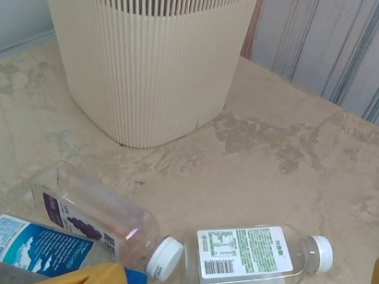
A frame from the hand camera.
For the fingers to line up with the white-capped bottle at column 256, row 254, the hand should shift 0.4 inches right.
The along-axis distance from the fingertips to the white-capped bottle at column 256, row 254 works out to 8.2 inches.
